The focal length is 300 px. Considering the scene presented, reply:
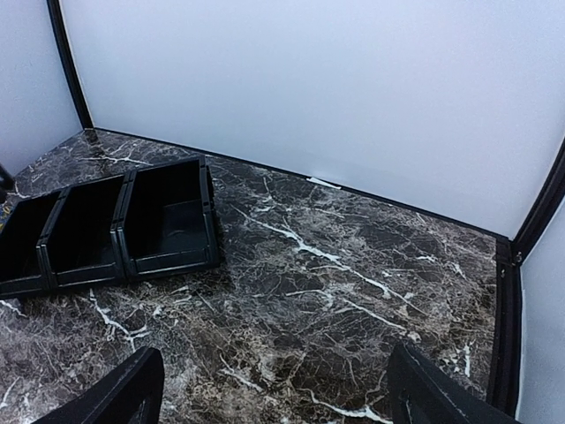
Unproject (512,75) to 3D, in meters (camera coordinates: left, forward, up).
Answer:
(-0.314, 0.285, 0.181)

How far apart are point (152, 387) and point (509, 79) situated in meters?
0.47

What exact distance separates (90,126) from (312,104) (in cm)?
79.3

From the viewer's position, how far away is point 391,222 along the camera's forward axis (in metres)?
0.44

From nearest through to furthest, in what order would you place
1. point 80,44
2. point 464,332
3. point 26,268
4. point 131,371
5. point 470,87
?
point 131,371 → point 464,332 → point 470,87 → point 26,268 → point 80,44

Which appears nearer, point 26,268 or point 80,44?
point 26,268

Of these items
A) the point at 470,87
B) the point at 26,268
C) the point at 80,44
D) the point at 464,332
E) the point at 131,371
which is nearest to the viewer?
the point at 131,371

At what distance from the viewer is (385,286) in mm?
350

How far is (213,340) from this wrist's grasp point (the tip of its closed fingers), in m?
0.24

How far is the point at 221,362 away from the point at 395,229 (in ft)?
0.99

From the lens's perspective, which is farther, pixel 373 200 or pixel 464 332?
pixel 373 200

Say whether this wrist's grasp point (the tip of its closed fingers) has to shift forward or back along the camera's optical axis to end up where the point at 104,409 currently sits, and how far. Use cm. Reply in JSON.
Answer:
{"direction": "back", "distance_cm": 3.9}

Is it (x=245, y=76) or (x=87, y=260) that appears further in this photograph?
(x=245, y=76)

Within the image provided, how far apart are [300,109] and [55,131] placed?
801 millimetres

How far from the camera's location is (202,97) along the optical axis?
22.66 inches

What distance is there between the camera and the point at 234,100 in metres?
0.54

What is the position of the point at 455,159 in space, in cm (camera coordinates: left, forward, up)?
(-27.6, 40.1, 8.1)

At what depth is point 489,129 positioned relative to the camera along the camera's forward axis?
0.35 meters

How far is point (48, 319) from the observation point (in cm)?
32.0

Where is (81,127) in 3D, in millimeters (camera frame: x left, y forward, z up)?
(654, 859, 289)

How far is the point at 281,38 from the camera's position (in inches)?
16.72

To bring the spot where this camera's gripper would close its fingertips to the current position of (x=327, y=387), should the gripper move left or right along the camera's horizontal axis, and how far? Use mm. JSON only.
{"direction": "right", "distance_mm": 53}

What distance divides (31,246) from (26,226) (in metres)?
0.04

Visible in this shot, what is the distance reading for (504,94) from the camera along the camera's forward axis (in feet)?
1.00

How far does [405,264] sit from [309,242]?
0.14 m

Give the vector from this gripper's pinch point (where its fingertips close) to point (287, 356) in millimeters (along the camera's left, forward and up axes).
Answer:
(-13, 199, -98)

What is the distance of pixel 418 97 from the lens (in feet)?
1.24
